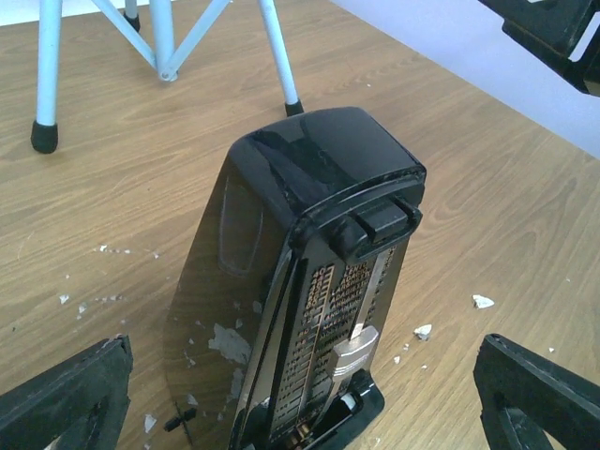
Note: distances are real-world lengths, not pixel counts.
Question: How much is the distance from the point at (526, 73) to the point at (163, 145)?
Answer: approximately 51.1 centimetres

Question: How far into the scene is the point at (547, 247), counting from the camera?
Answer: approximately 35.6 centimetres

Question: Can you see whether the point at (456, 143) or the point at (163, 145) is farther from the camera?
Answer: the point at (456, 143)

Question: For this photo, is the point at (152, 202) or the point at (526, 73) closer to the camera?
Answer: the point at (152, 202)

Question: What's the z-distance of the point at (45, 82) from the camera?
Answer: approximately 28.6 centimetres

